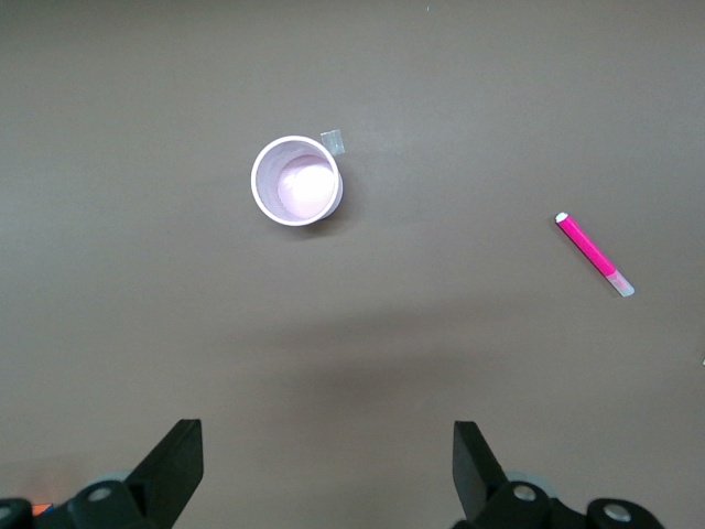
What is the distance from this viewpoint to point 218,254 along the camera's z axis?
0.540 meters

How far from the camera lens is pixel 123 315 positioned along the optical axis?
553 mm

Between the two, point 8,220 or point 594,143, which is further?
point 8,220

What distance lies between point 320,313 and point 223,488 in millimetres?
278

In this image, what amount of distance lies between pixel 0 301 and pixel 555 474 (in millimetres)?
763

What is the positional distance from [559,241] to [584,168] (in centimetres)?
9.3

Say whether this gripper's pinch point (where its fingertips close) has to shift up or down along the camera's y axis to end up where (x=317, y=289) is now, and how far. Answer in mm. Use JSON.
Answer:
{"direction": "up", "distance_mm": 37}

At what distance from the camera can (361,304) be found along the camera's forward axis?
53.9 centimetres

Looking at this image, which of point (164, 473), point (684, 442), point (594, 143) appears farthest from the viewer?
point (684, 442)

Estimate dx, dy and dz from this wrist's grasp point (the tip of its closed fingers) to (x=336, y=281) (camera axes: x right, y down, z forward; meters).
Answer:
(-0.014, -0.047, 0.373)

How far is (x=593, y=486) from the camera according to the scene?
0.552 meters

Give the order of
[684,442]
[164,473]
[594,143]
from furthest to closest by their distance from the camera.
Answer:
[684,442]
[594,143]
[164,473]

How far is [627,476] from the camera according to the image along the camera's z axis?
1.802 feet

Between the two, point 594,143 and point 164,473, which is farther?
point 594,143

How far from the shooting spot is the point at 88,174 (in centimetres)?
53.5

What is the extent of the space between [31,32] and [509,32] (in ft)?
1.893

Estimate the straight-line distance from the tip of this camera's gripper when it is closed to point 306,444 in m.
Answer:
0.436

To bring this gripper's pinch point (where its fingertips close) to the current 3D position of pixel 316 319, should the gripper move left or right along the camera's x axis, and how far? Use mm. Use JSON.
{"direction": "left", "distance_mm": 39}

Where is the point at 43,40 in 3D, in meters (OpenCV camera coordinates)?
(-0.382, -0.280, 0.519)

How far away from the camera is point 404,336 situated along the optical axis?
54.1 centimetres

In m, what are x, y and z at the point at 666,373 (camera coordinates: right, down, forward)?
(0.392, 0.131, 0.533)

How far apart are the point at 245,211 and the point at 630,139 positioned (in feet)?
1.554

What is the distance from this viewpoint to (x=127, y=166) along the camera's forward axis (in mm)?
532

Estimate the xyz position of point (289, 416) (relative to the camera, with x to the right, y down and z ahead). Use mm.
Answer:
(-88, 192, 559)

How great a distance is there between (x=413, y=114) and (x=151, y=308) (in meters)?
0.411

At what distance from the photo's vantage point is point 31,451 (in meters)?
0.580

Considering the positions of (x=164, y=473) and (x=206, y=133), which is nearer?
(x=164, y=473)
